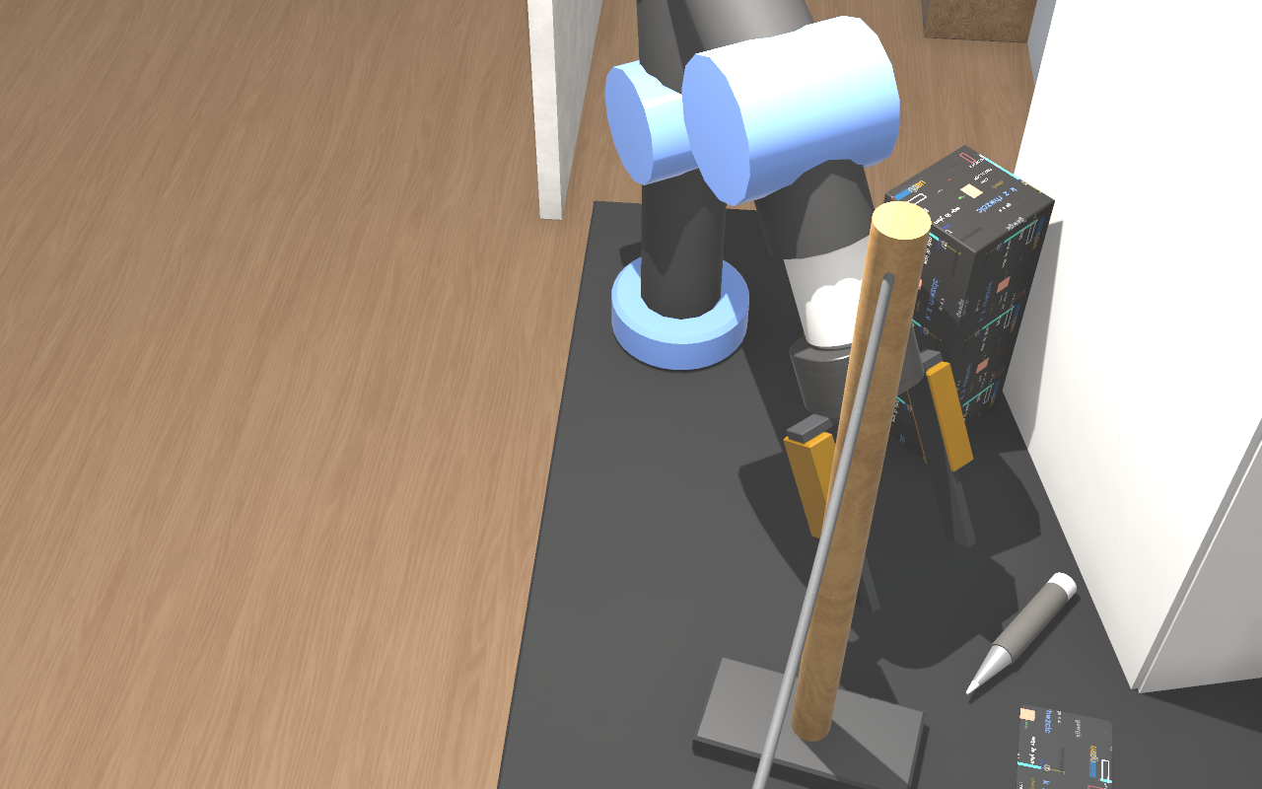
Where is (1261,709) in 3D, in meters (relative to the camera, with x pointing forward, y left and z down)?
(0.882, -0.382, 0.191)

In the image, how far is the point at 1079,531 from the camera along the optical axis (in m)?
0.946

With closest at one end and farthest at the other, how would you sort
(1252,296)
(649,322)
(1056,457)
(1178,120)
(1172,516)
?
(1252,296) → (1178,120) → (1172,516) → (1056,457) → (649,322)

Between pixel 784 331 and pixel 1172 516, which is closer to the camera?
pixel 1172 516

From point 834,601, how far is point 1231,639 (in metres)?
0.276

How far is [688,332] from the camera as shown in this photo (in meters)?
1.050

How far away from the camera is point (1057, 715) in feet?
2.881

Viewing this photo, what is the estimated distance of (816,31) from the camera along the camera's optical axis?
0.729 metres

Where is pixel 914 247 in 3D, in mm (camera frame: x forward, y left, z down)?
(569, -111, -58)

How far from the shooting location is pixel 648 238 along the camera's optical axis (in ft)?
3.345

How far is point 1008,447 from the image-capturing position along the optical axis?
1.023 meters

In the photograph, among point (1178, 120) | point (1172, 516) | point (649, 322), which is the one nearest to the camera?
point (1178, 120)

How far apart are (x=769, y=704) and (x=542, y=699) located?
5.41 inches

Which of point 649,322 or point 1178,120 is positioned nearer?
point 1178,120

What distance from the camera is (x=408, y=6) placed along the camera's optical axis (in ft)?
8.317

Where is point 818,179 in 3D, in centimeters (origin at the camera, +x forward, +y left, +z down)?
(73.2, -9.4, -10.8)

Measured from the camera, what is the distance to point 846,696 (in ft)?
2.856

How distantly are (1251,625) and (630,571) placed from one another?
376mm

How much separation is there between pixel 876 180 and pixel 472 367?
0.704 m

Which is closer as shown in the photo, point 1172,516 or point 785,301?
point 1172,516

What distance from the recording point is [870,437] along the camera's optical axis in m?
0.651

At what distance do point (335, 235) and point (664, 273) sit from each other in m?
1.198

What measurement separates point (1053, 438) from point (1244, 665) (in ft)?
0.608
